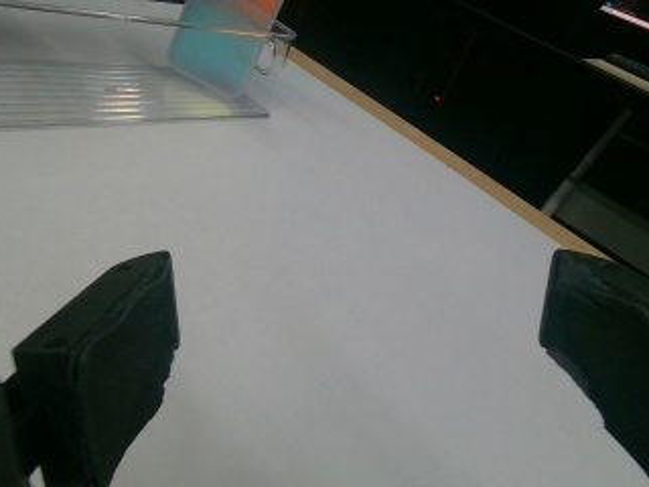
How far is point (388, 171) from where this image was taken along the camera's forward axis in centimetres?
39.3

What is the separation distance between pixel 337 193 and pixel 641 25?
145.0 cm

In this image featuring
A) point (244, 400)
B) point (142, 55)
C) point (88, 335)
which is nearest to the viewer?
point (88, 335)

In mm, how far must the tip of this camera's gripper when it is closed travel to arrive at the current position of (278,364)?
104

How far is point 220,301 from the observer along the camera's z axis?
0.708 ft

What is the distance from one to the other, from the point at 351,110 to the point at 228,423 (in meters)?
0.379

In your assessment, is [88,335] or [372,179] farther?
[372,179]

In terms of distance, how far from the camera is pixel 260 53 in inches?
14.40

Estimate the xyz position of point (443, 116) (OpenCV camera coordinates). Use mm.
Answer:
(519, -555, 1929)

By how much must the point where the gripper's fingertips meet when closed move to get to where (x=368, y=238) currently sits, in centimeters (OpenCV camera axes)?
(2.2, -1.0, 18.9)

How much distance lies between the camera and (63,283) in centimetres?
19.3

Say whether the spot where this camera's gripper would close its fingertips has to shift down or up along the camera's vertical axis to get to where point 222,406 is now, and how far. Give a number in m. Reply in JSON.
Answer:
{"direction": "down", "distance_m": 0.059}

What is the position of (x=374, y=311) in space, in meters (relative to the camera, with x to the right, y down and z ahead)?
(0.028, 0.038, 0.247)

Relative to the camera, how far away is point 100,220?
22.9cm

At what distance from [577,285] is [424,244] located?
23.6cm

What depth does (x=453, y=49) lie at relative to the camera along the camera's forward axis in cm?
178.3

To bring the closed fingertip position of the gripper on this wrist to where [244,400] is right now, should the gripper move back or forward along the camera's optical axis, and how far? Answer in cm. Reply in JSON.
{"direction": "forward", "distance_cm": 6.8}

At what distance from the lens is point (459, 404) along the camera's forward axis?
0.217m

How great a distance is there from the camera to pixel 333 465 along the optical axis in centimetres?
17.3

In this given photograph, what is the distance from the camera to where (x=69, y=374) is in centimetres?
5.7

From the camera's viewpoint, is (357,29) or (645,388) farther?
(357,29)

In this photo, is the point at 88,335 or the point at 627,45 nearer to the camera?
the point at 88,335

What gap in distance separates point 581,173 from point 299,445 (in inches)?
63.40

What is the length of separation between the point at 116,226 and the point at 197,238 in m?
0.042

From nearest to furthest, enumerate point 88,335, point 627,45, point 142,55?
1. point 88,335
2. point 142,55
3. point 627,45

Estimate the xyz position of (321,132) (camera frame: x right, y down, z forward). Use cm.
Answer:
(-0.3, -10.2, 40.7)

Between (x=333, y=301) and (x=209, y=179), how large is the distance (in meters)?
0.120
